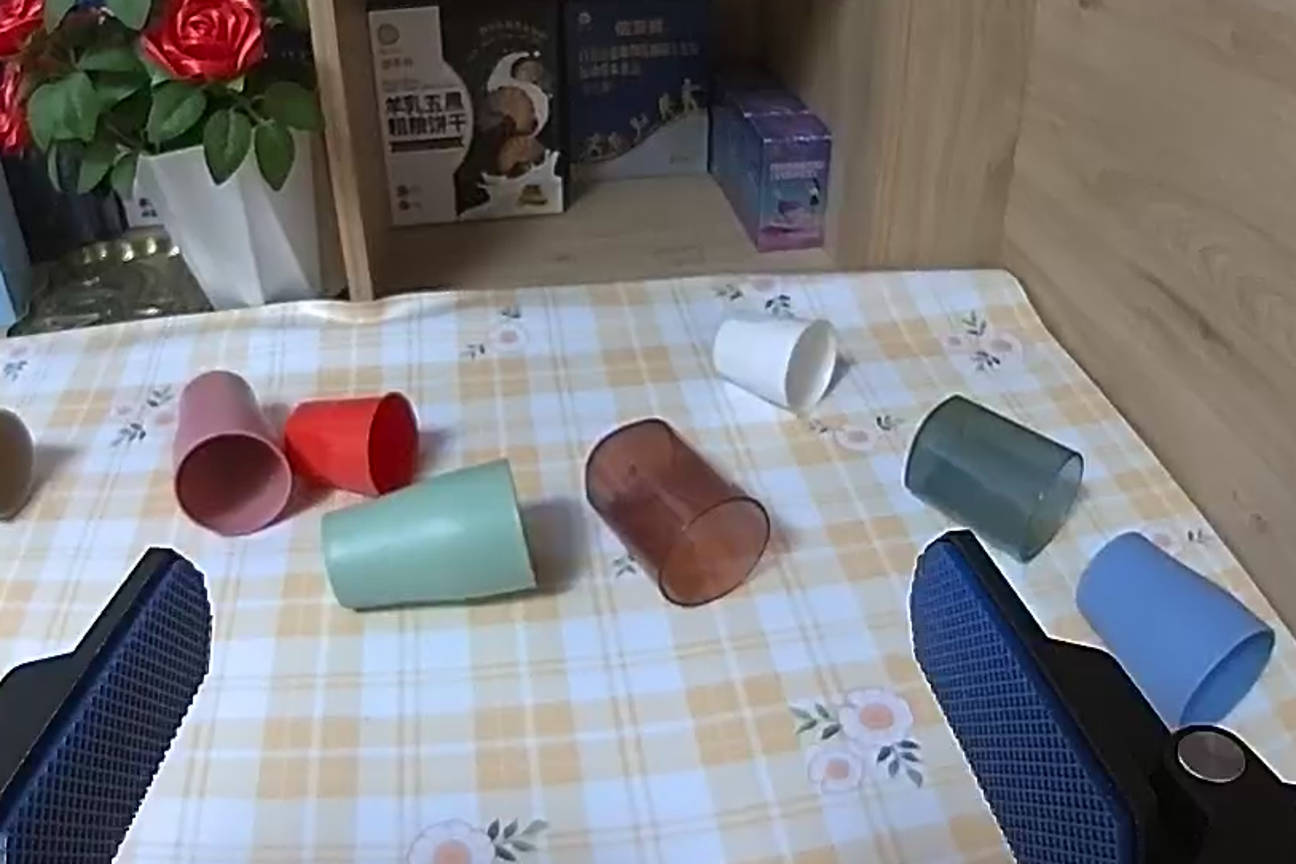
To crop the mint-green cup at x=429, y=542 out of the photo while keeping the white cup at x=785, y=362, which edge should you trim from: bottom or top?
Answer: Bottom
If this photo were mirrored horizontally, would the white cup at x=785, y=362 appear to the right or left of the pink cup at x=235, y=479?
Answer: Left
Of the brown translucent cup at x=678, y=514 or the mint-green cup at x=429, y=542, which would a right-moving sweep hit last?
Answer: The brown translucent cup
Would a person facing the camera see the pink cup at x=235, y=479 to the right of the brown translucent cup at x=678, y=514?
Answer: Yes
